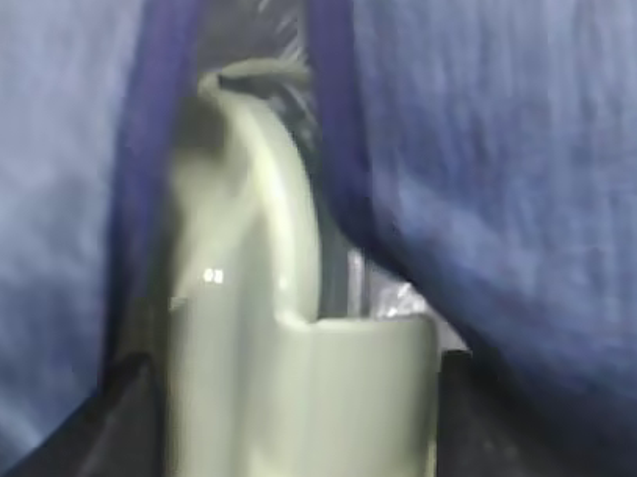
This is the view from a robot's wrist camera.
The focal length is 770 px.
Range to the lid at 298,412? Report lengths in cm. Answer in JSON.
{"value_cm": 9.3}
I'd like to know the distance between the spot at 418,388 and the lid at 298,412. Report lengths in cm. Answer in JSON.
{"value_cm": 1.7}
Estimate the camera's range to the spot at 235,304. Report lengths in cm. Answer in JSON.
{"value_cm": 9.5}
